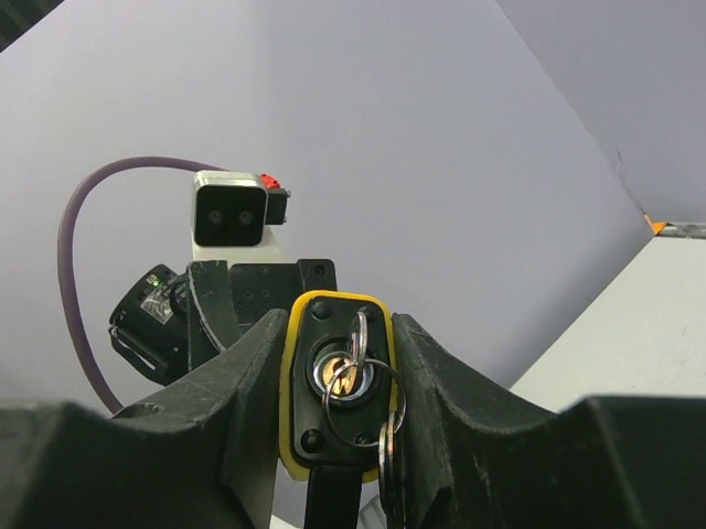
Query: What is the distance between the camera and the surface at [286, 418] (cm)?
Result: Approximately 12 cm
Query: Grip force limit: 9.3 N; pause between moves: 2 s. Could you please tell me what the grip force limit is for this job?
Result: The grip force limit is 9.3 N.
Query: Report the depth value at the key @ [359, 334]. Use cm.
Result: Approximately 12 cm
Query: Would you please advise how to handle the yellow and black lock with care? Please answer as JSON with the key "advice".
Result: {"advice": "Move it gently and avoid knocking or snagging the inserted key, so that it does not bend or break."}
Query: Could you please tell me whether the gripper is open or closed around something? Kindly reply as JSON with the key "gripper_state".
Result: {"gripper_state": "closed around something"}
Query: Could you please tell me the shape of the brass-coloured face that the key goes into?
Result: Round
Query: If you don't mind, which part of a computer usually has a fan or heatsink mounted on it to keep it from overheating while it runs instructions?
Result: The processor (CPU)
Query: Compared with the surface at [632, 86], is the surface at [8, 74] farther from the camera? Write 1 for yes and 0 for no.
Result: 0
Query: State how much farther from the camera the surface at [432, 212] is than the yellow padlock @ [293, 365]. Use cm.
Result: Approximately 70 cm
